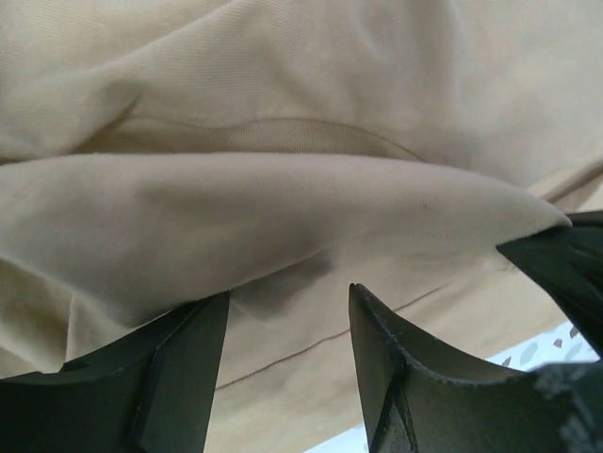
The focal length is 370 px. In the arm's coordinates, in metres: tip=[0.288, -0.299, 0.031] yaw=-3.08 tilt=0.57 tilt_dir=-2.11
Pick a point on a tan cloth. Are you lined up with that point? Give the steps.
Tan cloth: at (195, 132)
Where the gripper would land: (279, 278)
Error right in the picture ~ -0.029 m
Error up in the picture ~ 0.063 m
Picture right, in the arm's axes = (cos(yaw), sin(yaw)) = (cos(-3.08), sin(-3.08)) = (-0.998, -0.062)
Picture up, in the arm's axes = (-sin(yaw), cos(yaw)) = (0.062, -0.998)
Move = error right * picture right + error up * picture up = -0.029 * (-0.998, -0.062) + 0.063 * (0.062, -0.998) = (0.033, -0.061) m
Goal = tip + move = (0.288, -0.299) + (0.033, -0.061) = (0.321, -0.360) m
Distance to move = sqrt(0.033**2 + (-0.061)**2) = 0.069 m
Lined up (within 0.02 m)? 0.069 >= 0.02, so no
